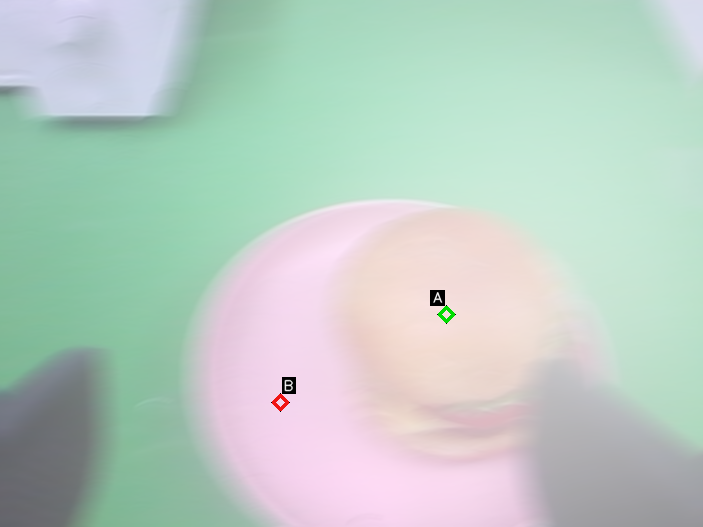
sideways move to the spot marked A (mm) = right 56
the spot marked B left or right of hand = left
